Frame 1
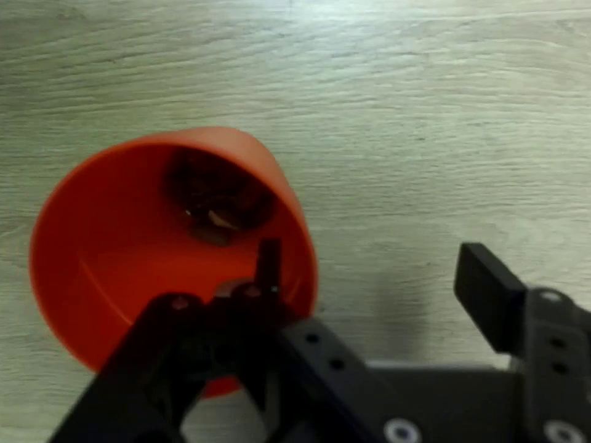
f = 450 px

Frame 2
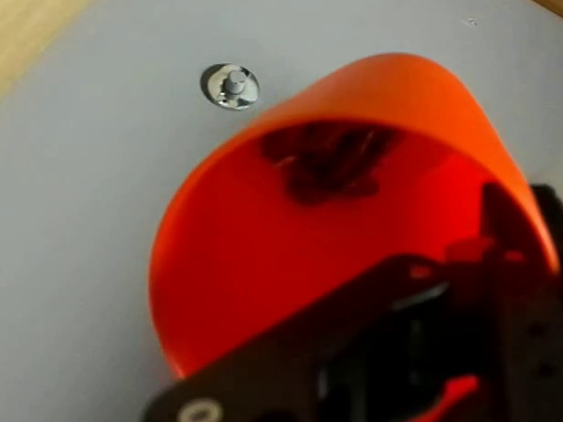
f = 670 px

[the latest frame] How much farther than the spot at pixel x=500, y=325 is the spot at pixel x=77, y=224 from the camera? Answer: ~49.2 centimeters
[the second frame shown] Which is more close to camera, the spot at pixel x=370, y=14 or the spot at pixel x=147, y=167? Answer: The spot at pixel x=147, y=167
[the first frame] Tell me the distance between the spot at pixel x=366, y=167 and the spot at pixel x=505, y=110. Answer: ~7.8 centimeters
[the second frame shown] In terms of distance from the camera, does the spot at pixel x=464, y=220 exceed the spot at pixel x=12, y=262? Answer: No
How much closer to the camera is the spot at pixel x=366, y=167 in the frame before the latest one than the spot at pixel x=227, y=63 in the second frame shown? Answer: 45.4 centimeters
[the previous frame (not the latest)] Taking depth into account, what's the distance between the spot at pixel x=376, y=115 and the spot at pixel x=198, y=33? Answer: ~10.1 centimeters
